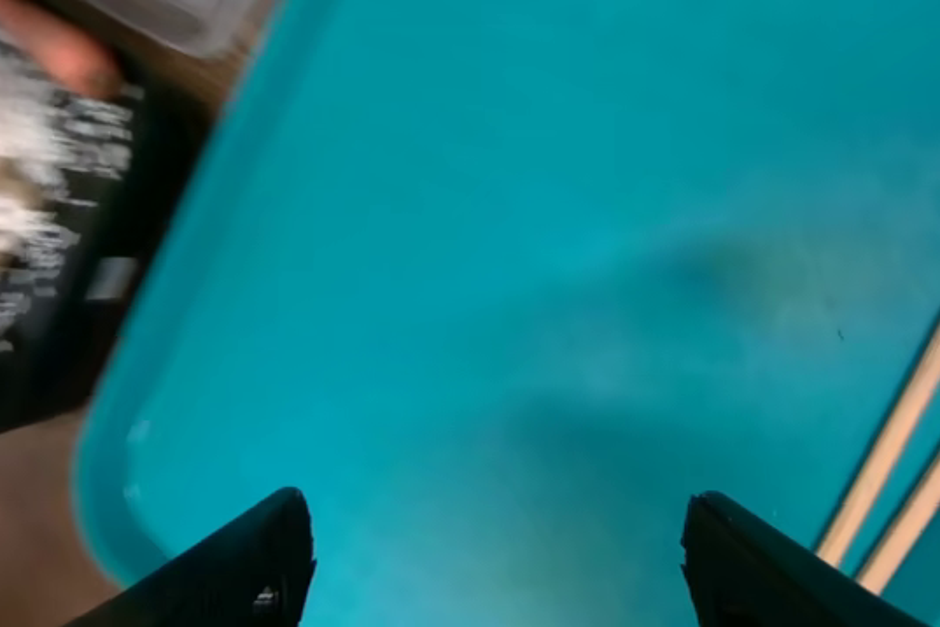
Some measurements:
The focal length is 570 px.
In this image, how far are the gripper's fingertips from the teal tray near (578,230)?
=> Distance is 12.9 centimetres.
